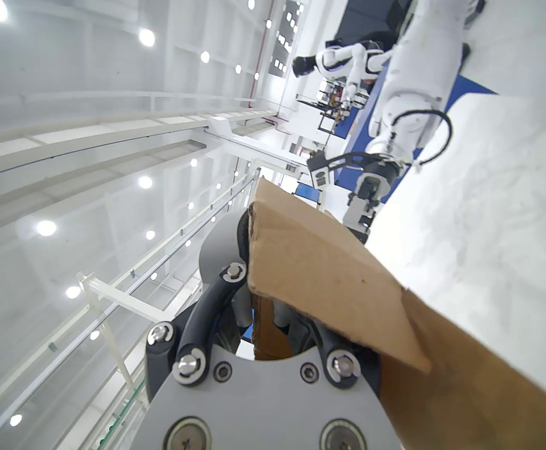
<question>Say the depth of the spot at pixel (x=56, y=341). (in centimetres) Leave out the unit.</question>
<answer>307</answer>
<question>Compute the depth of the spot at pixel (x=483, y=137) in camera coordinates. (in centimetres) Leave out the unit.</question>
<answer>36</answer>
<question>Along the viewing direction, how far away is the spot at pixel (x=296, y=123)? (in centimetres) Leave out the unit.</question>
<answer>699</answer>
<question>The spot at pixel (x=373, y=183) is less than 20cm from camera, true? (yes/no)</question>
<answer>no</answer>
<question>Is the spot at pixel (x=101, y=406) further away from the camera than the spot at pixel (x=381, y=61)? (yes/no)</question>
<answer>yes</answer>
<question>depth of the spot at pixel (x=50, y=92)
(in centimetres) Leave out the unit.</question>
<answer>235</answer>
